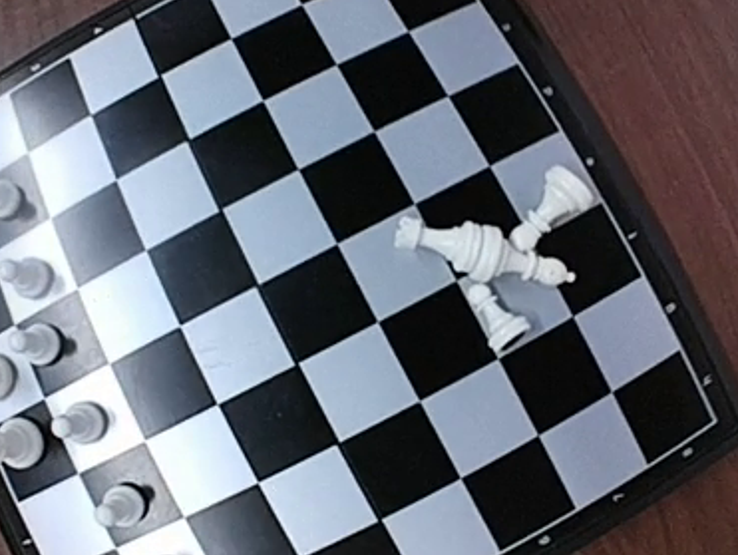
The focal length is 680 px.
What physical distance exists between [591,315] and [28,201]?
0.223 m

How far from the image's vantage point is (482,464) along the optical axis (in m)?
0.231

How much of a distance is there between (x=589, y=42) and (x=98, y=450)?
25.9 cm

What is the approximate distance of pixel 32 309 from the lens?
0.794ft

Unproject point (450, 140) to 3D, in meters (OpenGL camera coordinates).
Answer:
(0.030, 0.051, -0.247)

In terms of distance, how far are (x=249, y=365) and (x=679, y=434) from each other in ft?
0.529

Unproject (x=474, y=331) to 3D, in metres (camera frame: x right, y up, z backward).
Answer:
(0.037, -0.019, -0.238)

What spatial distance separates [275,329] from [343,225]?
0.044 m

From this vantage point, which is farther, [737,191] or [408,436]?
[737,191]

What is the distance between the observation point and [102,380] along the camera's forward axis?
0.780 feet

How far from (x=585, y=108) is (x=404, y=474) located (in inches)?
6.05

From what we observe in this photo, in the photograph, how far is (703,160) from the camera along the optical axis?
0.856 ft

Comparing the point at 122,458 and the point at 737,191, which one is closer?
the point at 122,458

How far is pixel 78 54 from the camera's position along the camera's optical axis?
257mm

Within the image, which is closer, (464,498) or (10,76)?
(464,498)

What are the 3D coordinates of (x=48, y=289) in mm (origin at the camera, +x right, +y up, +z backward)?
(-124, -5, -242)

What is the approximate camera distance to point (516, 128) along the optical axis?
247 mm

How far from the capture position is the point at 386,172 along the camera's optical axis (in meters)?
0.246

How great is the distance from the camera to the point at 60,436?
21.3 cm

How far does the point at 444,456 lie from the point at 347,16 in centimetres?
17.2

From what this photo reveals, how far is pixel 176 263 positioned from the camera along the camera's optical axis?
0.797 feet
